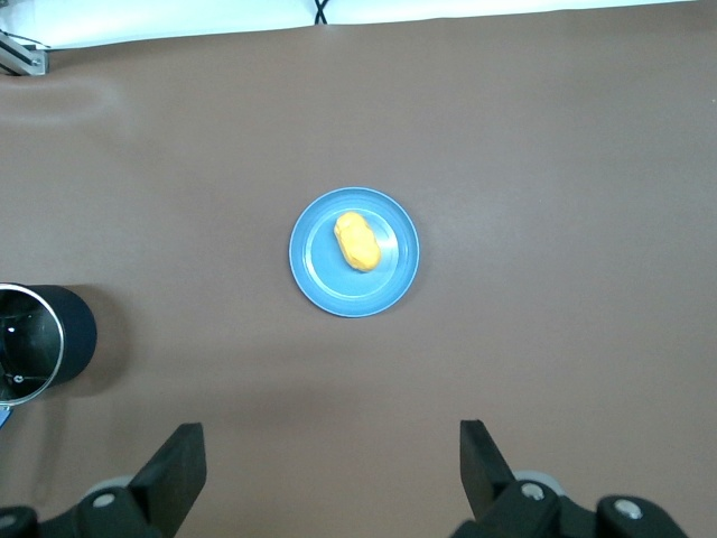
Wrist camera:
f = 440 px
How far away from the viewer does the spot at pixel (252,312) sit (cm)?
It's about 68.2 centimetres away.

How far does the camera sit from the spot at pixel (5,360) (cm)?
It's 63.3 centimetres away.

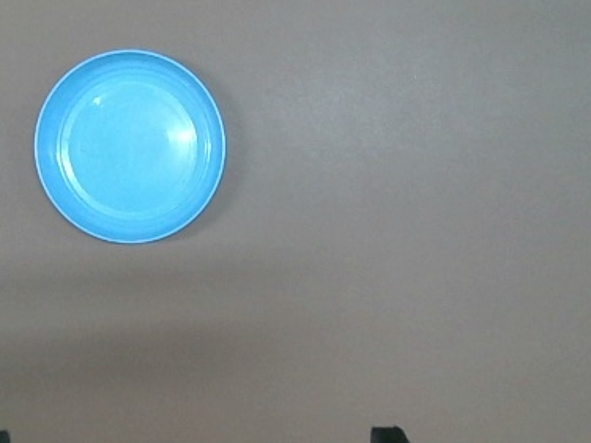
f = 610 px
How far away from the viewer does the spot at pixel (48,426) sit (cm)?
It's about 64.5 centimetres away.

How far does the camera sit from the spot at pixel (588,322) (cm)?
It's 67.8 centimetres away.

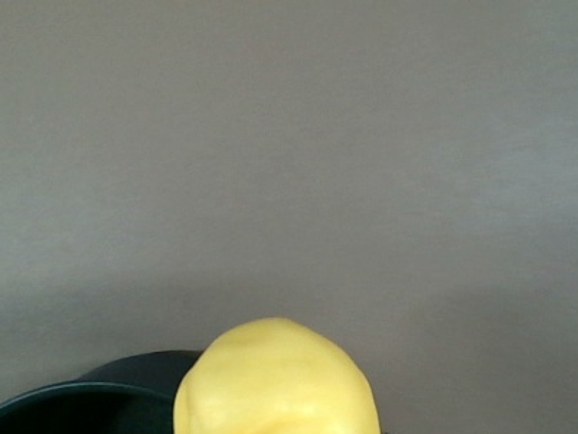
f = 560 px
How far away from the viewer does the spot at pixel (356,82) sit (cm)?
It's about 29.6 centimetres away.

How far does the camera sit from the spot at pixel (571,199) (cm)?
It's 28.2 centimetres away.

